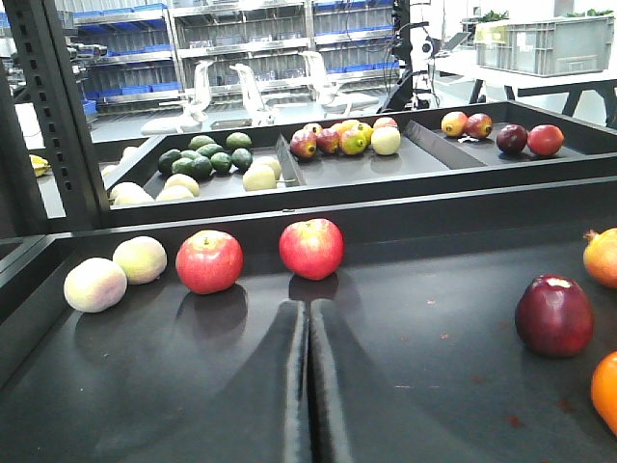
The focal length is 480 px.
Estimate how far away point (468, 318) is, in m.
0.604
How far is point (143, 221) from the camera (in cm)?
92.1
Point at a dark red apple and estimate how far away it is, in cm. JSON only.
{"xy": [513, 135], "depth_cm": 121.6}
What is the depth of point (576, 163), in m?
0.931
